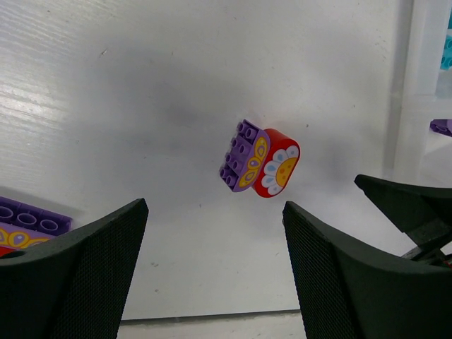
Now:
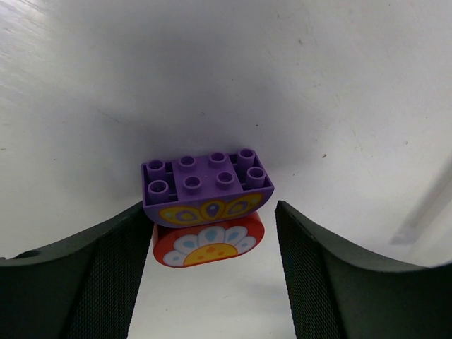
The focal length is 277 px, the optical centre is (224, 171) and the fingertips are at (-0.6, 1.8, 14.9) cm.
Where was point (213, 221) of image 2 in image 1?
[261, 164]
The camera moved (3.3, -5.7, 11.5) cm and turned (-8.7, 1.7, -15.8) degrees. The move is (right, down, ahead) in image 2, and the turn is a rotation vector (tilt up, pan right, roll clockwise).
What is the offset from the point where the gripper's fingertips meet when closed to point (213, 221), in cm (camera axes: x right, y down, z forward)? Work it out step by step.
In image 1: (261, 164)
Lens distortion: small
With the camera's turn undone = (261, 164) rotated by (8.7, -1.7, 15.8) degrees = (259, 131)
Disparity in y = 131 - 221 = -90 px
Pixels from centre = 131 - 171 = -40 px
Depth = (focal length · move down - pixels from centre · move ahead) / disparity = (277 · (-5.7) - (-40) · 11.5) / (-90) = (-1578.9 - (-460)) / (-90) = -1118.9 / (-90) = 12.4 cm
Right of the camera = (x - centre x) · depth / focal length = (213 - 224) · 12.4 / 277 = -0.5 cm
Down from the camera = (y - centre y) · depth / focal length = (221 - 171) · 12.4 / 277 = 2.2 cm
From the fingertips = (right, down, depth) - fingertips = (-0.5, 2.2, 12.4) - (-0.6, 1.8, 14.9) = (0.1, 0.4, -2.5) cm
Is that point where the fingertips would close? maybe
